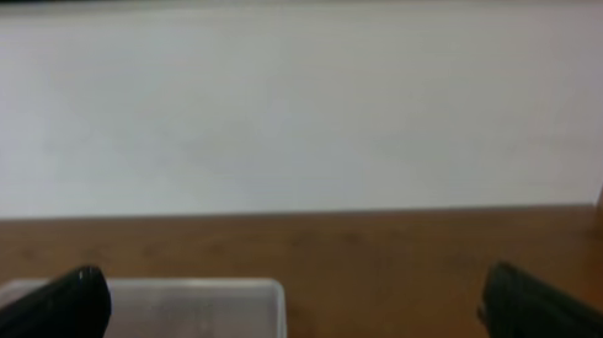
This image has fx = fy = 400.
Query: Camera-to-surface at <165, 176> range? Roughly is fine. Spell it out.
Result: Twenty-seven inches
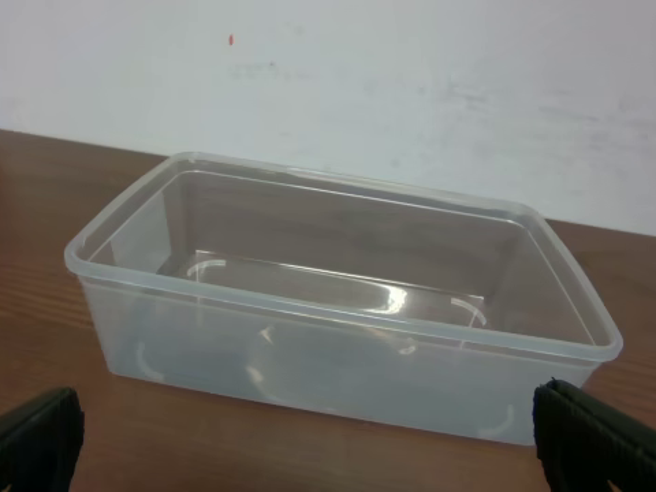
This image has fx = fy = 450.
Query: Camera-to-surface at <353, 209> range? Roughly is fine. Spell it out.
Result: Sixteen inches
